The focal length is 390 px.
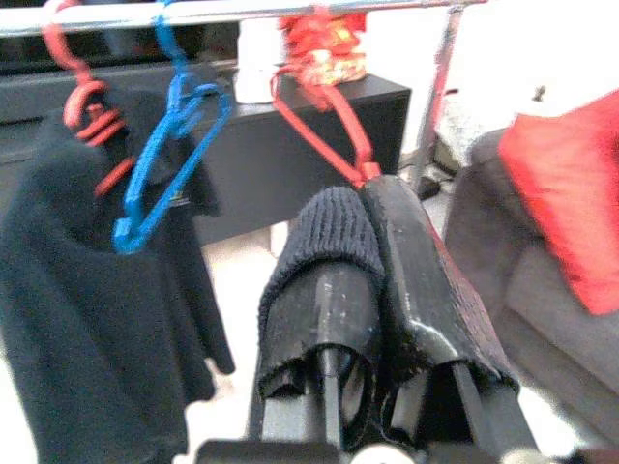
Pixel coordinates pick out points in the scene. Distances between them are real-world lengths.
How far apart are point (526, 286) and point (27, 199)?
0.843 m

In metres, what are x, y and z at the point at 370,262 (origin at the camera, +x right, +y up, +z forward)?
(0.009, -0.006, 0.062)

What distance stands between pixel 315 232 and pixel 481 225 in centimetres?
91.2

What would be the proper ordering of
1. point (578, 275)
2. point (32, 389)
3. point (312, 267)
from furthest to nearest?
point (578, 275)
point (32, 389)
point (312, 267)

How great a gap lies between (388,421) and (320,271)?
3.0cm

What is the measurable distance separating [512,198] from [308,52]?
0.647 metres

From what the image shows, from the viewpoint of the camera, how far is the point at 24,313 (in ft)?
1.051

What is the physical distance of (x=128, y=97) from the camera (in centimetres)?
41.8

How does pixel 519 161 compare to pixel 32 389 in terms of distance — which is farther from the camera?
pixel 519 161

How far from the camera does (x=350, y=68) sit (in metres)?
1.122

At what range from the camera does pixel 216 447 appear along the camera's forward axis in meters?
0.054

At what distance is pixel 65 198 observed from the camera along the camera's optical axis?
1.113ft

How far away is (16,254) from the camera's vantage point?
0.310m

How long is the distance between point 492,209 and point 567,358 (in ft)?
1.086

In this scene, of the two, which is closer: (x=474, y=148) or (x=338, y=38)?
(x=474, y=148)

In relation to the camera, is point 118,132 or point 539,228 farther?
point 539,228

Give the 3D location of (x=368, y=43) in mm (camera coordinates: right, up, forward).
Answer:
(195, 634, 1386)

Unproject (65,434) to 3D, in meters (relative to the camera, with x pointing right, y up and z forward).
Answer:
(-0.245, -0.209, 0.390)

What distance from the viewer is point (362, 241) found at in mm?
64

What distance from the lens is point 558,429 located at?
2.907ft

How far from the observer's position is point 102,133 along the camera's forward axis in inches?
15.89

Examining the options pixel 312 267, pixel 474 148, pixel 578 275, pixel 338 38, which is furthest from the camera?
pixel 338 38

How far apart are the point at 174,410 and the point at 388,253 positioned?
672 millimetres
